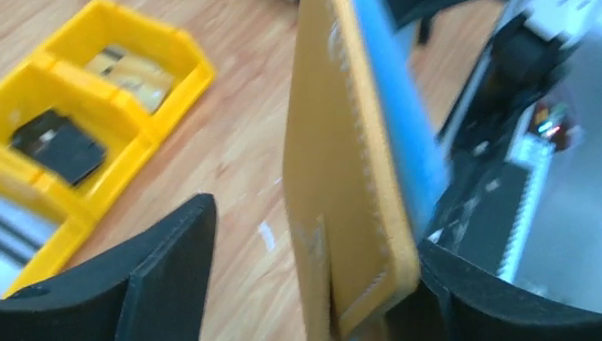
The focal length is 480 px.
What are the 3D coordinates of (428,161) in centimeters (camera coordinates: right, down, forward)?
(2.1, -0.2, 8.0)

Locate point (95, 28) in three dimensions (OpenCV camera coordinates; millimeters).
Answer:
(-269, -186, 602)

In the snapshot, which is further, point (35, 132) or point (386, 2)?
point (35, 132)

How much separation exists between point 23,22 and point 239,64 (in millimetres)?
321

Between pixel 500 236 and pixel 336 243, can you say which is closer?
pixel 336 243

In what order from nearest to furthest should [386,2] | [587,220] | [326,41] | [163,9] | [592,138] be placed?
[326,41] → [386,2] → [587,220] → [592,138] → [163,9]

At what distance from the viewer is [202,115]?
1.989ft

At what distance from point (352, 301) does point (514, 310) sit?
32mm

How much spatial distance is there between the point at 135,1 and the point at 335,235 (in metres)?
0.704

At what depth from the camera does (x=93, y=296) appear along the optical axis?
0.234 feet

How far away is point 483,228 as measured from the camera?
563mm

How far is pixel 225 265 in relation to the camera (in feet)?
1.682

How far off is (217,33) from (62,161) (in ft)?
0.934

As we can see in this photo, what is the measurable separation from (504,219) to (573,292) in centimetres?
10.4

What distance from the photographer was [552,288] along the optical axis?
53.6cm

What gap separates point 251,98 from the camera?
0.628 m

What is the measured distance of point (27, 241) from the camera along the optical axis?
1.579ft

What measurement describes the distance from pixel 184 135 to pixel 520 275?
0.423 m

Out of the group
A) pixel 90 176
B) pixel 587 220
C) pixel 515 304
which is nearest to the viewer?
pixel 515 304

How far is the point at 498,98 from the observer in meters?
0.612

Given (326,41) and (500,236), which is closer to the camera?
(326,41)

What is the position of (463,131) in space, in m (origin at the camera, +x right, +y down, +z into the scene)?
(0.213, -0.051, 0.631)

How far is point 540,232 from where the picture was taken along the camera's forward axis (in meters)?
0.570
